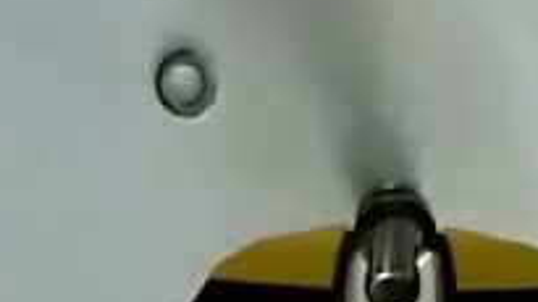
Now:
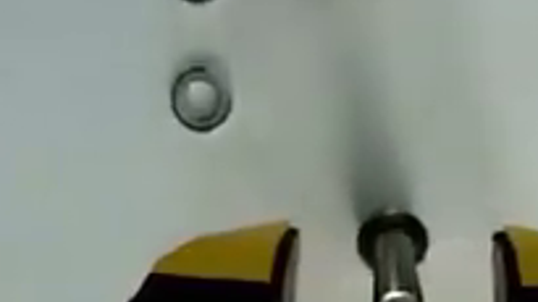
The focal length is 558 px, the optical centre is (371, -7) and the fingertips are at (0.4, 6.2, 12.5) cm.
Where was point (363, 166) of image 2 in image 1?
[358, 142]
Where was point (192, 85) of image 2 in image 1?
[177, 70]
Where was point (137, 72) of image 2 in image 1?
[122, 63]
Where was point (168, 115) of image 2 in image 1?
[155, 104]
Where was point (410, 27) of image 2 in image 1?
out of view
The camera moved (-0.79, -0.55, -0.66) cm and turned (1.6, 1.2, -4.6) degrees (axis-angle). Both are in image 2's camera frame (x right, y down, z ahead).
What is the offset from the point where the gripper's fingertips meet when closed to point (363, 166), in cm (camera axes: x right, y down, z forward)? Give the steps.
In image 1: (358, 142)
Lens distortion: small
Corrected for the turn = (358, 142) rotated by (-1.6, -1.2, 4.6) degrees = (334, 157)
Disparity in x = 334 − 363 = -29 px
Pixels from centre = 334 − 371 = -37 px
Depth = (focal length × move right − pixels from centre × move ahead) ÷ disparity = (558 × (-0.79) − (-37) × (-0.66)) ÷ (-29) = (-440.82 − 24.42) ÷ (-29) = -465.24 ÷ (-29) = 16.0 cm
Right of the camera = (x − centre x) × depth ÷ focal length = (363 − 371) × 16.0 ÷ 558 = -0.2 cm
Down from the camera = (y − centre y) × depth ÷ focal length = (166 − (-7)) × 16.0 ÷ 558 = 5.0 cm
From the fingertips = (right, down, depth) − fingertips = (-0.2, 5.0, 16.0) − (0.4, 6.2, 12.5) = (-0.6, -1.2, 3.5) cm
If I closed now, would that point be between the fingertips? no
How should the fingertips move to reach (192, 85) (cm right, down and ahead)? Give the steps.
In image 1: (177, 70)
Lens distortion: small
Corrected for the turn = (177, 70) rotated by (-1.6, -1.2, 4.6) degrees = (157, 70)
Disparity in x = 157 − 192 = -35 px
Pixels from centre = 157 − 371 = -214 px
Depth = (focal length × move right − pixels from centre × move ahead) ÷ disparity = (558 × (-0.79) − (-214) × (-0.66)) ÷ (-35) = (-440.82 − 141.24) ÷ (-35) = -582.06 ÷ (-35) = 16.6 cm
Right of the camera ≈ -5.6 cm
Down from the camera ≈ 2.9 cm
From the fingertips = (right, down, depth) − fingertips = (-5.6, 2.9, 16.6) − (0.4, 6.2, 12.5) = (-6.0, -3.3, 4.1) cm
If I closed now, would that point be between the fingertips? no
